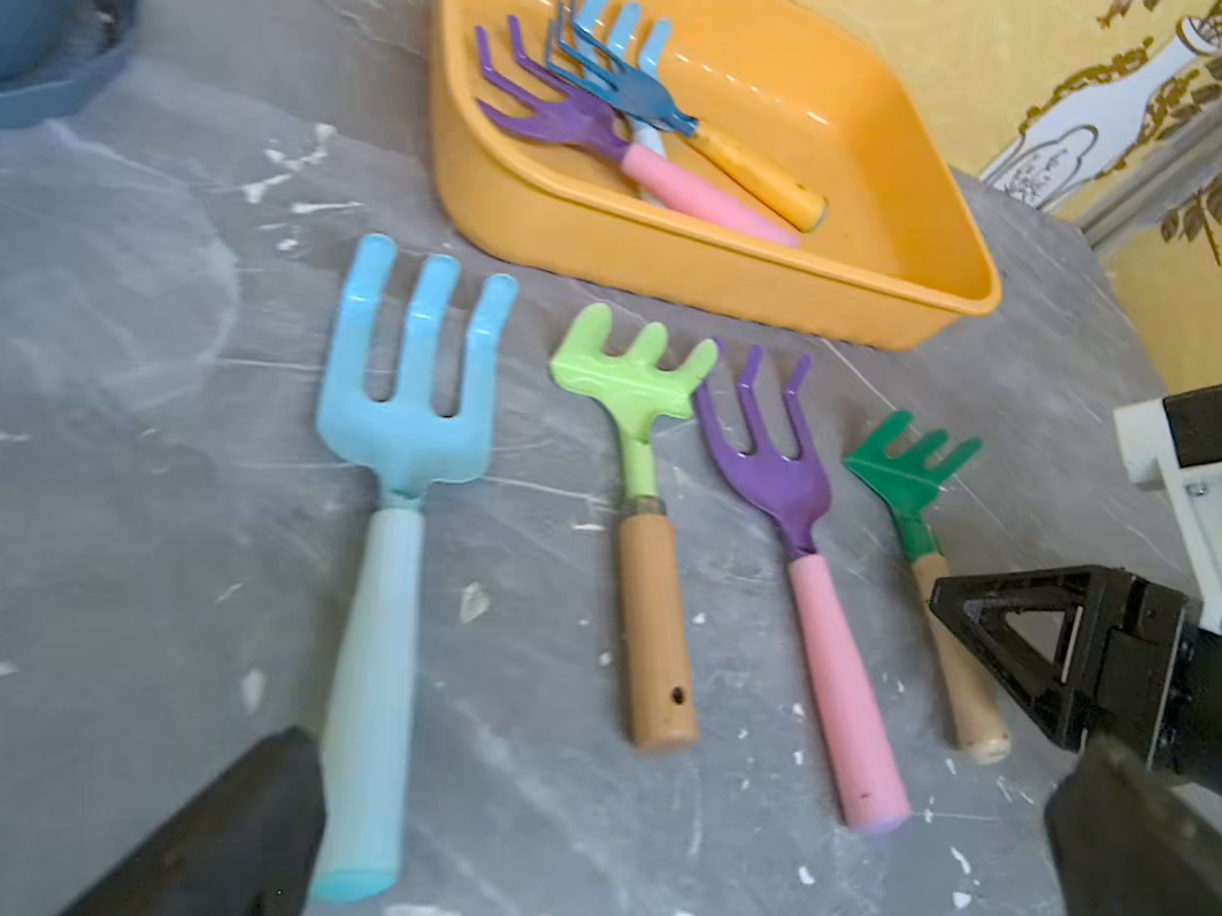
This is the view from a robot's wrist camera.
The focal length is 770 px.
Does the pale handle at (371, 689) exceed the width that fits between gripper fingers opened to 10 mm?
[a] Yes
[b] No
a
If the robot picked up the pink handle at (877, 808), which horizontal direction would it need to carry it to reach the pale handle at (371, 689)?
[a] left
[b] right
a
